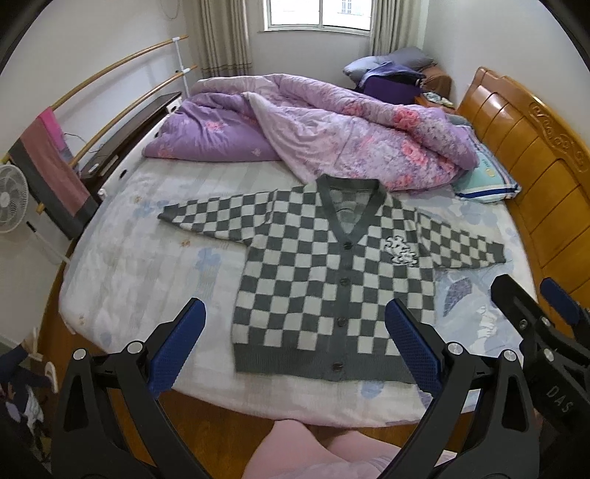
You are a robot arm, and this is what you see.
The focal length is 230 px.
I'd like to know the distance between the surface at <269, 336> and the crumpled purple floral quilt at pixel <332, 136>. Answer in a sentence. The crumpled purple floral quilt at pixel <332, 136> lies at a distance from the surface at <269, 336> of about 77cm.
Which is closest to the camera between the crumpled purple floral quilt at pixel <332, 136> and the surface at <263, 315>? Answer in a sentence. Depth-wise, of the crumpled purple floral quilt at pixel <332, 136> and the surface at <263, 315>, the nearer is the surface at <263, 315>.
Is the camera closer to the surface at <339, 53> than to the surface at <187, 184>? no
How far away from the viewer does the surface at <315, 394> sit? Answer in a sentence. The image puts the surface at <315, 394> at a depth of 46cm.
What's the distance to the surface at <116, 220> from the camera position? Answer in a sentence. Along the camera's viewing axis, the surface at <116, 220> is 77cm out.
